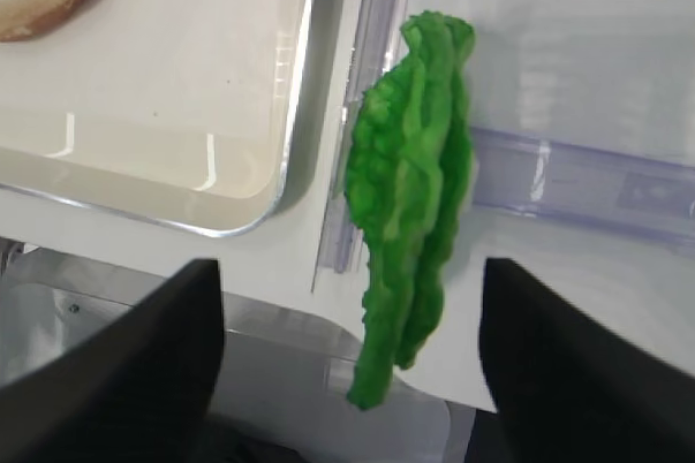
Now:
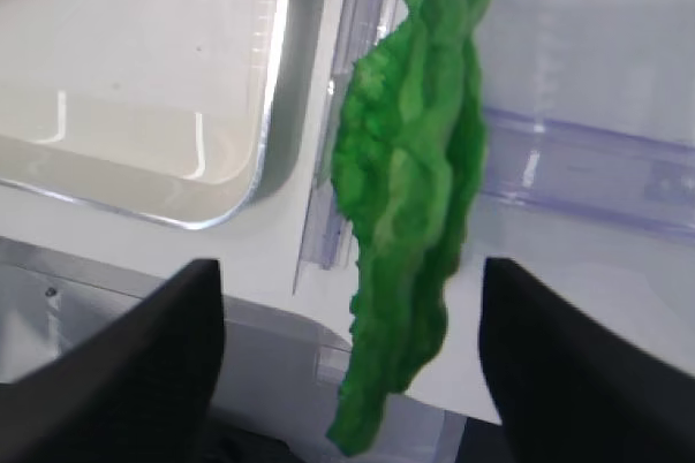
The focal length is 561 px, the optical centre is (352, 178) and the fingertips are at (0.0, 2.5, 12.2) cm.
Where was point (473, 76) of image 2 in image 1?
[461, 103]
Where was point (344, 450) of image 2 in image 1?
[359, 403]
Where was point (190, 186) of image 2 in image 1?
[216, 199]
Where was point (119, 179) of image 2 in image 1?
[152, 193]
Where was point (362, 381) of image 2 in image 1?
[374, 338]
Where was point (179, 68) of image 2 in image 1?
[210, 97]
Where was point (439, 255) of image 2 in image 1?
[441, 243]
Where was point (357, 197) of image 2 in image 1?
[367, 208]
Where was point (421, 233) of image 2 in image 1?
[420, 221]
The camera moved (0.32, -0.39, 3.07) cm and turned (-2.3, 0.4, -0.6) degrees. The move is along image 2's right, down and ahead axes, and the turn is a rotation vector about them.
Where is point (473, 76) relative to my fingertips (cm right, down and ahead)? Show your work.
Same point in image 1: (461, 103)
Lens distortion: small, but the point shifts too little to triangulate reliably
Depth by eye ≈ 12.2 cm
Right of the camera = (x − centre x) × depth ÷ focal length = (473 − 352) × 12.2 ÷ 561 = 2.6 cm
Down from the camera = (y − centre y) × depth ÷ focal length = (76 − 178) × 12.2 ÷ 561 = -2.2 cm
Offset = (right, down, depth) − fingertips = (2.6, -2.2, 12.2) − (0.0, 2.5, 12.2) = (2.6, -4.7, 0.0) cm
Between the fingers? no
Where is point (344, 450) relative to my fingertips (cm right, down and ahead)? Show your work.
Same point in image 1: (359, 403)
Lens distortion: small
Without the rotation = (359, 403) rotated by (2.3, -0.4, 0.6) degrees = (353, 377)
Parallax in y = 377 − 450 = -73 px
Pixels from centre = 377 − 178 = 199 px
Depth = (focal length × move down − pixels from centre × move ahead) ÷ parallax = (561 × (-0.39) − 199 × 3.07) ÷ (-73) = (-218.79 − 610.93) ÷ (-73) = -829.72 ÷ (-73) = 11.4 cm
Right of the camera = (x − centre x) × depth ÷ focal length = (344 − 352) × 11.4 ÷ 561 = -0.2 cm
Down from the camera = (y − centre y) × depth ÷ focal length = (450 − 178) × 11.4 ÷ 561 = 5.5 cm
Offset = (right, down, depth) − fingertips = (-0.2, 5.5, 11.4) − (0.0, 2.5, 12.2) = (-0.2, 3.0, -0.8) cm
Between the fingers? no
